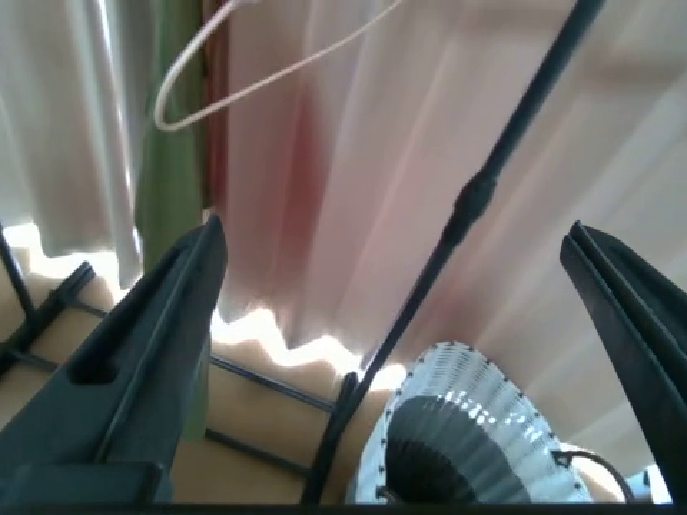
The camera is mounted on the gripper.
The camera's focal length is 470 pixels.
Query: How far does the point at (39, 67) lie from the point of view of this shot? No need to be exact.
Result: 32 inches.
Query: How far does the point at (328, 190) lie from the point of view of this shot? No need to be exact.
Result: 34 inches.
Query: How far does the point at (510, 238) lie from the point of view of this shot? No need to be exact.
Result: 32 inches.
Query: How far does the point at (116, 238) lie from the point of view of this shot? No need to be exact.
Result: 43 inches.
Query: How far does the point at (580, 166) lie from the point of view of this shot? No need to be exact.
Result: 27 inches.
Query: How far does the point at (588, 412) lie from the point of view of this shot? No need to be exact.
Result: 45 inches.
